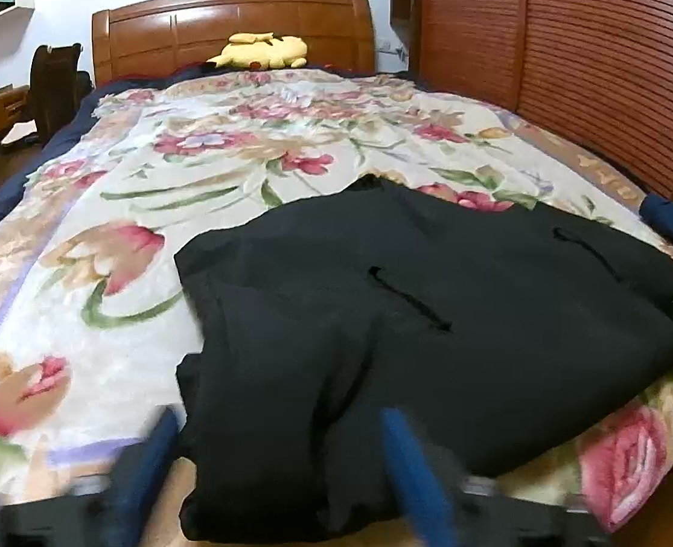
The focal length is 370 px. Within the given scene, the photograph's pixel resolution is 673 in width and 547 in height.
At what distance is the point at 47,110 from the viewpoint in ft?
2.923

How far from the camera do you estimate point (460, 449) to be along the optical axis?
0.472 feet

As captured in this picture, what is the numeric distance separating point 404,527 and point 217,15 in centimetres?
198.4

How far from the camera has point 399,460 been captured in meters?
0.093

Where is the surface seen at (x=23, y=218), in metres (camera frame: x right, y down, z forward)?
(-0.460, -0.100, 0.414)

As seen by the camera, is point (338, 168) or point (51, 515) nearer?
point (51, 515)

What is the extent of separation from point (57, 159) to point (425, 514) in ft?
3.108

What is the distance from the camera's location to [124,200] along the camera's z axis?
1.449 ft

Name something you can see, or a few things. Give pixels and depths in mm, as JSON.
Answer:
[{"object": "yellow plush toy", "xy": [263, 51], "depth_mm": 1439}, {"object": "black garment", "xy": [414, 337], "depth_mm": 180}, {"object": "wooden headboard", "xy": [233, 29], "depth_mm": 1491}, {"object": "floral blanket", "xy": [100, 277], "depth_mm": 303}]

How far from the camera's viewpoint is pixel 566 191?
0.582 metres

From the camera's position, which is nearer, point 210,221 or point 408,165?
point 210,221

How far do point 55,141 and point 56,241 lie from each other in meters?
0.763

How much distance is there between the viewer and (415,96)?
114.2cm

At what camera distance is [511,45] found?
41.40 inches

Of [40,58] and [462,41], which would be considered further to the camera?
[462,41]

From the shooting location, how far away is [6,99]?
1.081 meters

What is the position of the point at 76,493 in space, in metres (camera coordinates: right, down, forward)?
(-0.057, 0.048, 0.057)

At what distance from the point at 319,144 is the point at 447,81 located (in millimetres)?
1119
